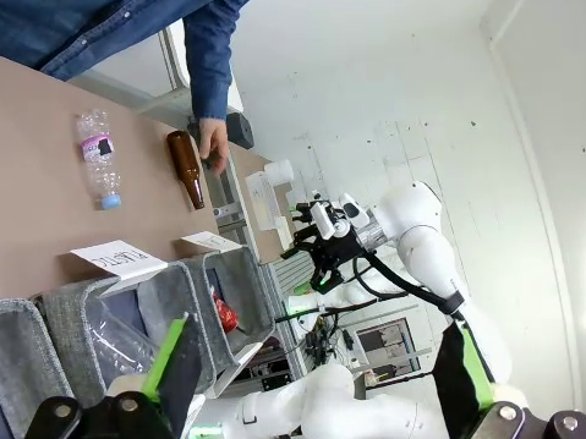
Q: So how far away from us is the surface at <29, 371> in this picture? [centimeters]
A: That's 39.9 cm.
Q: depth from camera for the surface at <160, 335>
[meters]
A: Roughly 0.727 m.
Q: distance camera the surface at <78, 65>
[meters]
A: 0.702 m.
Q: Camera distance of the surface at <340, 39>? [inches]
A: 117.6 in, roughly.
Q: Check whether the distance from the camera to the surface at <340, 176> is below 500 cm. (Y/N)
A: Y
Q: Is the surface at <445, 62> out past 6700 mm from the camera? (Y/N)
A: N
